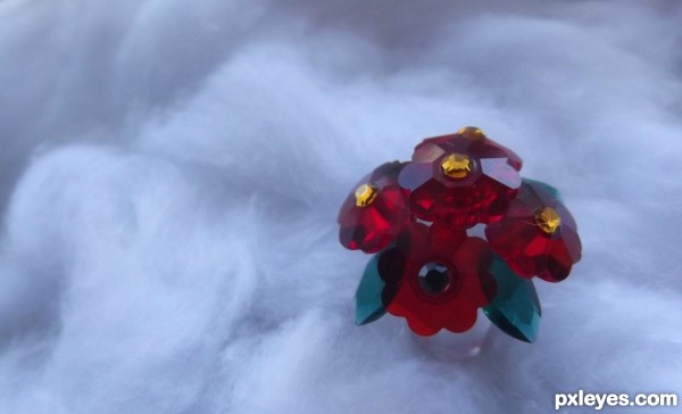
[request] the faceted crystal located at <460, 180>, width
[centimetres]
[reply] 1.2 centimeters
[request] need width of the red crystal cluster located at <442, 223>
[centimetres]
[reply] 2.4 centimeters
[request] distance from camera to the red crystal cluster located at <442, 223> (centimetres)?
[reply] 11.4 centimeters
